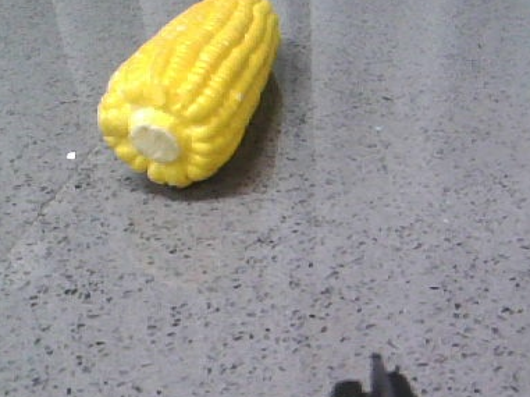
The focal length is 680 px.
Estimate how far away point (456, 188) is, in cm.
27.5
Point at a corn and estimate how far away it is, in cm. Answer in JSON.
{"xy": [178, 105], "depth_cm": 24.3}
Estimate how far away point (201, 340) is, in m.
0.200
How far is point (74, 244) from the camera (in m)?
0.238
